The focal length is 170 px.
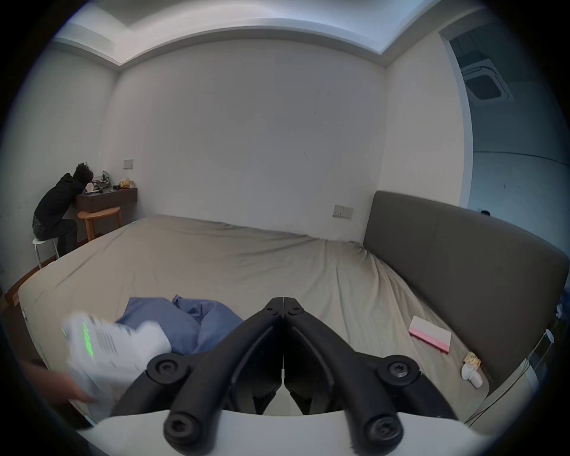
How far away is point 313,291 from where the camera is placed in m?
0.685

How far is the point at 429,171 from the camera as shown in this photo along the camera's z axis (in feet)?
2.421

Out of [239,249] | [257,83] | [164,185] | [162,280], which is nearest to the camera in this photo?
[162,280]

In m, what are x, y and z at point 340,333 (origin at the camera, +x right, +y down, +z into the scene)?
(0.182, 0.347, 0.468)

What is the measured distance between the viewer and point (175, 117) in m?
1.090

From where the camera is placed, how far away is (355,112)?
3.771 feet

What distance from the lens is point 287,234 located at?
135.2cm

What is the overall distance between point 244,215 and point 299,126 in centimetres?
86.3

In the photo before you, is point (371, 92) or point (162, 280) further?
point (371, 92)

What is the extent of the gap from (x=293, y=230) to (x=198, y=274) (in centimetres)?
90.4

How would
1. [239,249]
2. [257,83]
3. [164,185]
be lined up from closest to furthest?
[239,249] → [257,83] → [164,185]

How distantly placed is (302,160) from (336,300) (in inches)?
41.14

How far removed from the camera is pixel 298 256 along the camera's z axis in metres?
1.009

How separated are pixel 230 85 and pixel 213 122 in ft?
1.235

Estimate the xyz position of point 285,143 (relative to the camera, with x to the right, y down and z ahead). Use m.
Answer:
(0.002, -0.671, 1.222)

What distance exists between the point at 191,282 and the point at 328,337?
68.3cm

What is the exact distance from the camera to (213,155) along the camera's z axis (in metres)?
1.220

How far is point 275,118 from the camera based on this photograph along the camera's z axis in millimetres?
1161

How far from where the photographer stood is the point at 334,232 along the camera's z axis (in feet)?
4.706

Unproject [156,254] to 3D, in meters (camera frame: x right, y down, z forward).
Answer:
(-0.677, 0.138, 0.712)

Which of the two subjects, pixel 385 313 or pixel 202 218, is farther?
pixel 202 218

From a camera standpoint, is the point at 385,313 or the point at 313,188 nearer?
the point at 385,313

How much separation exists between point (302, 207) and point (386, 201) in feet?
2.204
